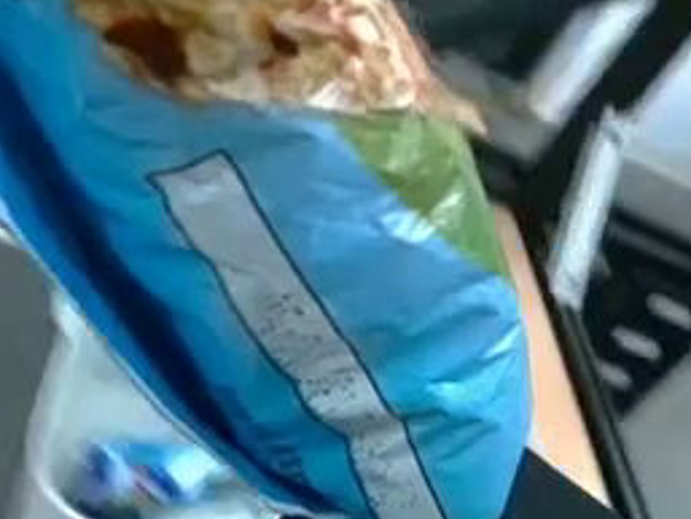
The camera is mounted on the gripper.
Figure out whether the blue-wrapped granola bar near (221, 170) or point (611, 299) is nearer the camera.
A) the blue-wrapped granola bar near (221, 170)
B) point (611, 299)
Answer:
A) the blue-wrapped granola bar near (221, 170)
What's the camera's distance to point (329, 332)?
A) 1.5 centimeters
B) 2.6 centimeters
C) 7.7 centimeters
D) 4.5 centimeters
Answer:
C) 7.7 centimeters
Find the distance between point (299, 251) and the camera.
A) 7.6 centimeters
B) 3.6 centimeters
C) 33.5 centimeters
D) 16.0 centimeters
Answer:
A) 7.6 centimeters
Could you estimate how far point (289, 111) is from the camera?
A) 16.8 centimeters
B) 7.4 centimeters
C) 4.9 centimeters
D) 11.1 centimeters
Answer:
B) 7.4 centimeters
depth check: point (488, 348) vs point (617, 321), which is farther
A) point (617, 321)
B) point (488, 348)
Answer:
A) point (617, 321)
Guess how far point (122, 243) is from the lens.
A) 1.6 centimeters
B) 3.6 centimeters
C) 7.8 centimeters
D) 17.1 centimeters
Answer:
C) 7.8 centimeters
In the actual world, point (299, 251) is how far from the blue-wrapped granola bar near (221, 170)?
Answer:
1.0 centimeters
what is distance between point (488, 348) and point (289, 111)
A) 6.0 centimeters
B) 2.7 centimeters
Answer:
B) 2.7 centimeters
